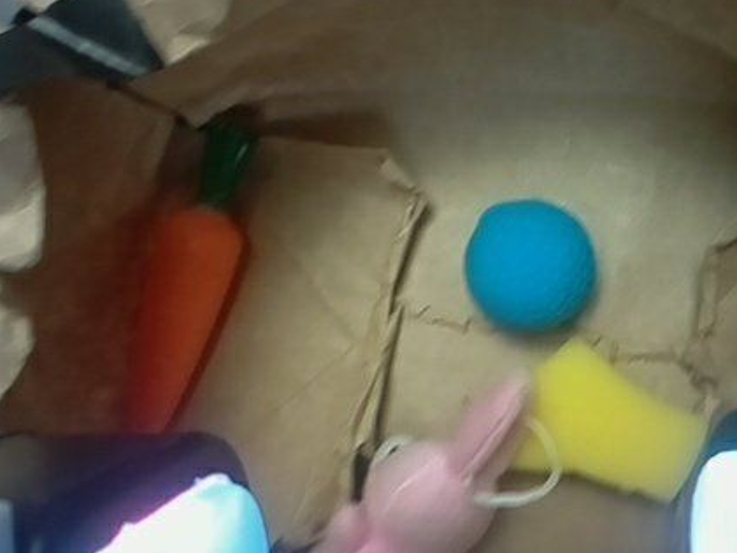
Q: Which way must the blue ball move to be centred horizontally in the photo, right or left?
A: Left.
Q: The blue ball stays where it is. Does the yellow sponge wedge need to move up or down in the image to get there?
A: Up.
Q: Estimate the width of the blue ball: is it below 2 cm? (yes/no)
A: No.
